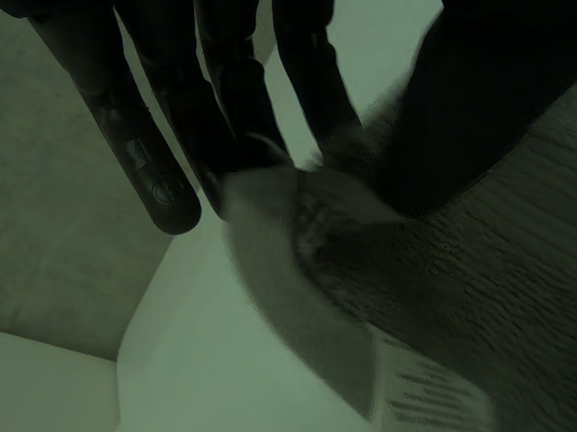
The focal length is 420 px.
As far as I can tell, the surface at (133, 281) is 589 millimetres from the camera.
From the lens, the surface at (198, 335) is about 375 millimetres away.
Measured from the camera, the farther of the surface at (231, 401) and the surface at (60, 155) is the surface at (60, 155).
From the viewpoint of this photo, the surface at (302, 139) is 372 millimetres away.
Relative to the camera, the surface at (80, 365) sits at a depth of 538 millimetres.
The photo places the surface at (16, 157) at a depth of 501 millimetres.
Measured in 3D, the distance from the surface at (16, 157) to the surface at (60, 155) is 47 millimetres.
